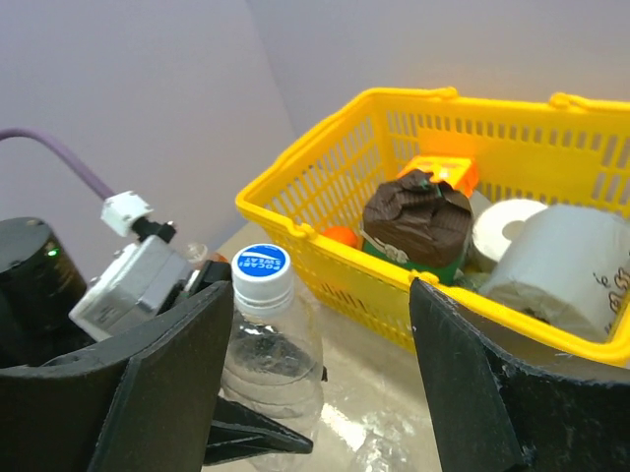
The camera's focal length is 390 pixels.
By my estimate, the spot at pixel 42,68 is 57.5 cm from the camera.
By my estimate, the spot at pixel 273,438 is 24.9 cm from the camera.
By my estimate, the spot at pixel 59,114 is 60.8 cm from the camera.
By my estimate, the spot at pixel 478,177 is 58.7 cm from the camera.
By my estimate, the spot at pixel 423,193 is 38.8 cm from the camera.
